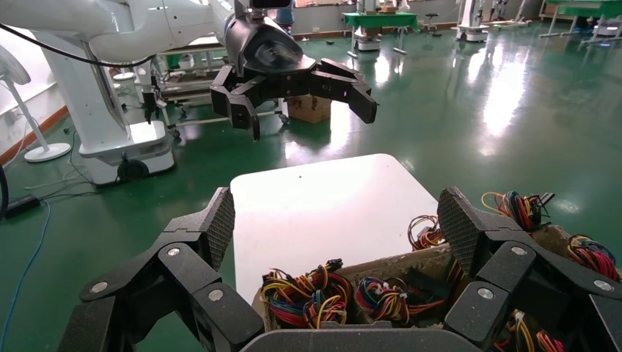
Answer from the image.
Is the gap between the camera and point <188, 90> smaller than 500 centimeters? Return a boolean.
true
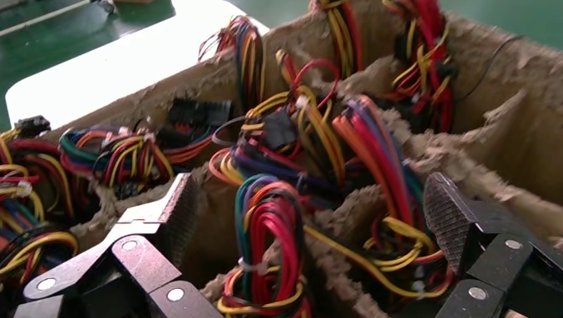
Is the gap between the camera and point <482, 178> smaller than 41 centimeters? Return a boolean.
true
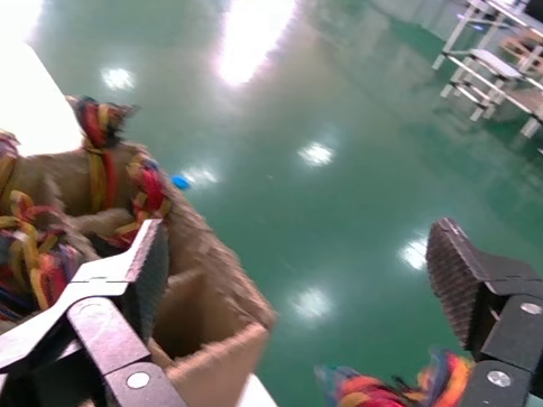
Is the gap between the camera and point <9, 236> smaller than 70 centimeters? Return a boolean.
true
